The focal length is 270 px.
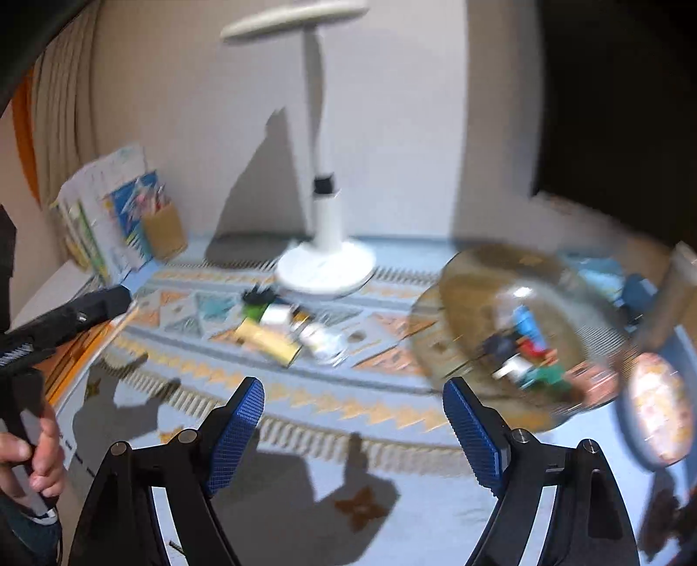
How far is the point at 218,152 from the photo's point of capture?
0.42 metres

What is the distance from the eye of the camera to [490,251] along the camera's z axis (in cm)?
33.0

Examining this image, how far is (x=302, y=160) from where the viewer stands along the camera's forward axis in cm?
41.6

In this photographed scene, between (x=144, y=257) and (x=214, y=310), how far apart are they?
35.3 centimetres

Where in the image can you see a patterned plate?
(658, 409)

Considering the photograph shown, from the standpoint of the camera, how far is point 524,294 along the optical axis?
32.7 centimetres

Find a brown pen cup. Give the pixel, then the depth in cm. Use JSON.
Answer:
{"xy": [164, 231], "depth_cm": 47.3}

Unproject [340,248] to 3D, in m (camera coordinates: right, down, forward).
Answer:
(-0.018, -0.101, 0.440)

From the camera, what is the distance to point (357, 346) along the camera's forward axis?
0.31 m

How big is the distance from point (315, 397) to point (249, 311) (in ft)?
0.48

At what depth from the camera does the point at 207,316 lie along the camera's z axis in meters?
0.36

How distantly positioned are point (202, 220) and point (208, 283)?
222mm

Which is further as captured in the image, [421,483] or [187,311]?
[187,311]

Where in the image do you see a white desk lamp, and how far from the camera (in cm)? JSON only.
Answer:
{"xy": [325, 266], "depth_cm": 41.1}

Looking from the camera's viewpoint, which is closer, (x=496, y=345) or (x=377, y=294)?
(x=496, y=345)

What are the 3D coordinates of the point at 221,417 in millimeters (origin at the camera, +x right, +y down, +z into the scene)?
(-45, 38, 80)

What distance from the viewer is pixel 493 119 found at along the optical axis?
11.52 inches

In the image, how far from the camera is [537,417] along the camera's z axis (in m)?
0.22

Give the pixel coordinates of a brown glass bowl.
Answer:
(471, 279)

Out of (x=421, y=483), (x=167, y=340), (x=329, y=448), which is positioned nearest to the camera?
(x=421, y=483)

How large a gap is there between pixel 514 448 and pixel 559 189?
1.158 ft
